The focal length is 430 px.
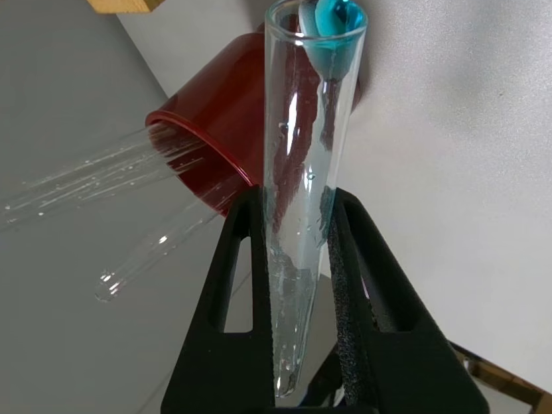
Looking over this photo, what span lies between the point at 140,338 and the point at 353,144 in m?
0.35

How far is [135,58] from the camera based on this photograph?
0.38 m

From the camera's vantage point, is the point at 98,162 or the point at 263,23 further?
the point at 98,162

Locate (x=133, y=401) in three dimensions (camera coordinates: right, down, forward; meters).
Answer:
(-0.175, 0.240, 0.514)

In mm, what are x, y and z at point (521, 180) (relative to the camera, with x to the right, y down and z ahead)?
(121, -13, 214)

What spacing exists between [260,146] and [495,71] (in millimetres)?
102

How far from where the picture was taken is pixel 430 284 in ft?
1.19

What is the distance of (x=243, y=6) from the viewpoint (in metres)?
0.25

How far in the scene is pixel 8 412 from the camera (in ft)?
1.30

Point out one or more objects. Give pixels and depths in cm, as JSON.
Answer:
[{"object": "dark red cup", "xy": [217, 135], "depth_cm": 18.1}]

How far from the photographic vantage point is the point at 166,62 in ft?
1.17

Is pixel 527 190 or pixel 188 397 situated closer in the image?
pixel 188 397

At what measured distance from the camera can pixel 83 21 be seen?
342 millimetres

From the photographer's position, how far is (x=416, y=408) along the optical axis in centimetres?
6.6

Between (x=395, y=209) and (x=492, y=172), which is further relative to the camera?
(x=395, y=209)

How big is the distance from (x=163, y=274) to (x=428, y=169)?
0.34m

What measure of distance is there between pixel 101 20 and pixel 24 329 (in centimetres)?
28.4

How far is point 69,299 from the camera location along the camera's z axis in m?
0.41
